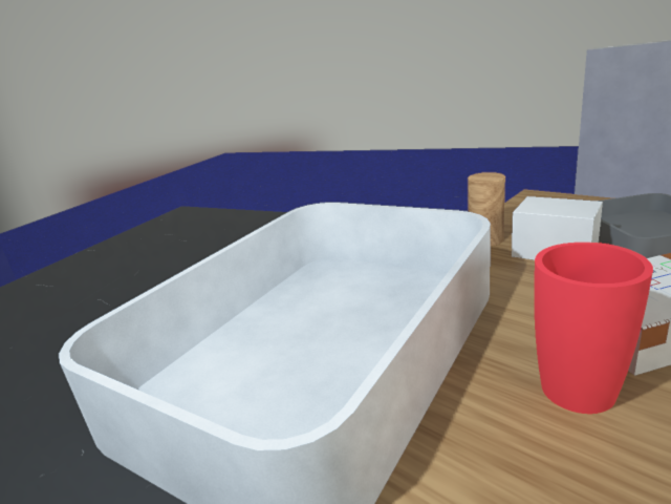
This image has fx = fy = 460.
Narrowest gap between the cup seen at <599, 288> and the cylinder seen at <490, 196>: 168 millimeters
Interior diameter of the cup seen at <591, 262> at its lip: 41 millimeters
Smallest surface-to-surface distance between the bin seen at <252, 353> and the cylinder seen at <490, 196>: 62 millimeters
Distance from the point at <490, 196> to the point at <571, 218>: 70 millimeters
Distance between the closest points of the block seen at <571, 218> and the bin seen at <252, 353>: 52 millimeters
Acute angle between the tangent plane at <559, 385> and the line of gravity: 8 deg
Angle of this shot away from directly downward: 67 deg
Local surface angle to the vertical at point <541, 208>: 90 deg
